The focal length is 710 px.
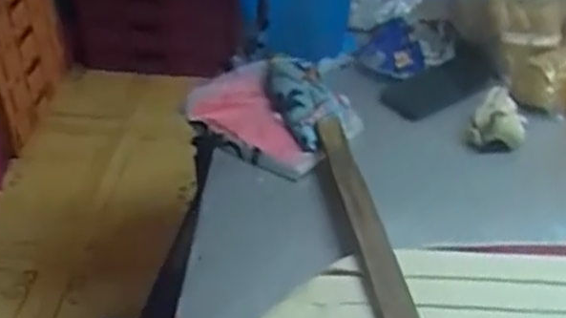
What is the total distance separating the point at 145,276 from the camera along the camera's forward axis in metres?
1.631

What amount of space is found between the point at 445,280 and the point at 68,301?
1.143m

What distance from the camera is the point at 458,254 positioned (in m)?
0.800

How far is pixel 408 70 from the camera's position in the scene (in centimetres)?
107.9

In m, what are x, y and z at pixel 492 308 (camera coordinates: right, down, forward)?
(0.221, 0.158, 0.743)

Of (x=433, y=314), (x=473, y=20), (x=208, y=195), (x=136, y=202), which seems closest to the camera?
(x=433, y=314)

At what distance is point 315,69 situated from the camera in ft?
3.376

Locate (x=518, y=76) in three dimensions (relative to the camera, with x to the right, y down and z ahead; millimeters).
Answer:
(342, -119, 1014)

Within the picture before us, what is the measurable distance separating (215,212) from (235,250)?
0.072 m

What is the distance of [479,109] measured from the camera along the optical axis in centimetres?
97.8

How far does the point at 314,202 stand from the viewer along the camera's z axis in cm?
85.0

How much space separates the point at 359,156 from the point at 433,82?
0.214 m

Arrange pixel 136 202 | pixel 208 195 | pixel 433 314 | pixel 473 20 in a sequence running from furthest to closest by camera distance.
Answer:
pixel 136 202 → pixel 473 20 → pixel 208 195 → pixel 433 314

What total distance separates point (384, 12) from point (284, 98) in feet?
1.171

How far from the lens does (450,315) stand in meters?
0.736

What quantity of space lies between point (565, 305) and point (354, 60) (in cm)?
55.0

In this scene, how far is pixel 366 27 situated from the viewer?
1201 mm

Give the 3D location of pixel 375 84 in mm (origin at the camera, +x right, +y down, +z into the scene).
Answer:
(148, -119, 1122)

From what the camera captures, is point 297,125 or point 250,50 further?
point 250,50

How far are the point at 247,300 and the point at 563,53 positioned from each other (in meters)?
0.583

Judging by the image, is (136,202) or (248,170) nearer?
(248,170)

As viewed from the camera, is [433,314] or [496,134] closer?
[433,314]

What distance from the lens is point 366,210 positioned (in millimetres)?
804
